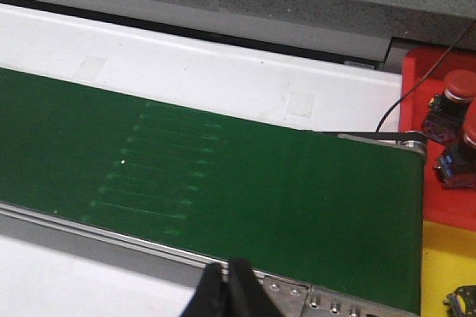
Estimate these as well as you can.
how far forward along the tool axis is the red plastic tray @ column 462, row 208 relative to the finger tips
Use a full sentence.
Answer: The gripper's remaining advance to be level with the red plastic tray is 11.2 inches.
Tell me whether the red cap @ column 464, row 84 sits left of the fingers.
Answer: nope
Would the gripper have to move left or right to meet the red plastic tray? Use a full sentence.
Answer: In the photo, the red plastic tray is found to the right of the gripper.
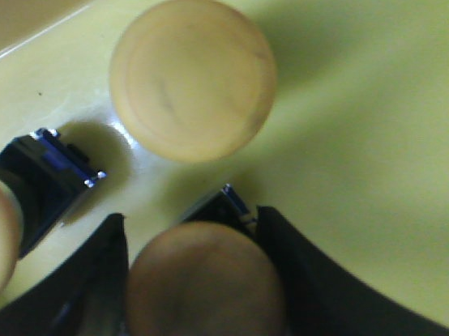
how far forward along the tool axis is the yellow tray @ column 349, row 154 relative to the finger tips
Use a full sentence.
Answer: The gripper's remaining advance to be level with the yellow tray is 2.1 inches.
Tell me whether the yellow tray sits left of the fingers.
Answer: nope
